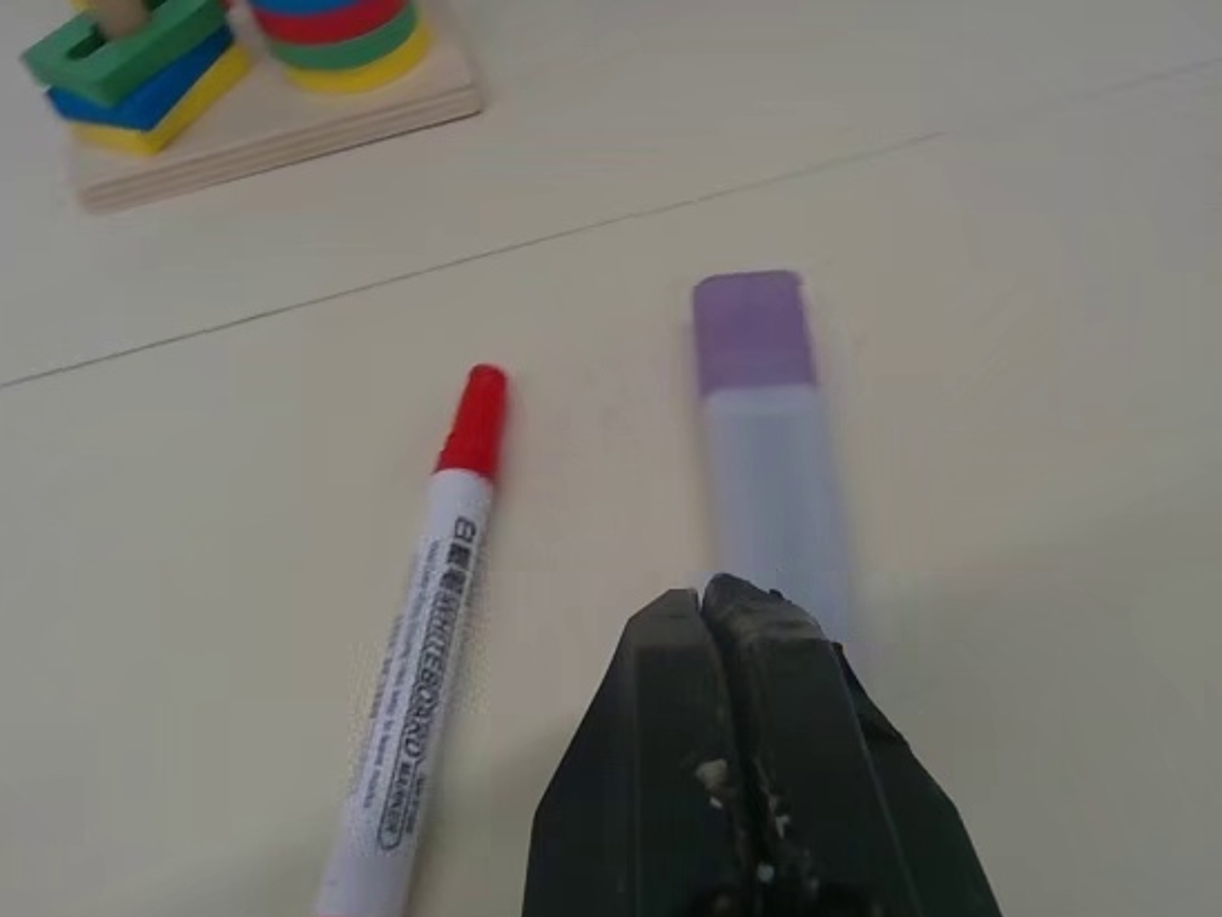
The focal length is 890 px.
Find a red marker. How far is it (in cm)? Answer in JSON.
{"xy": [404, 724], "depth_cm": 17.0}
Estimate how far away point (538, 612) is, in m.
0.20
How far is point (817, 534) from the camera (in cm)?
18.5
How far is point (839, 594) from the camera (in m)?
0.18
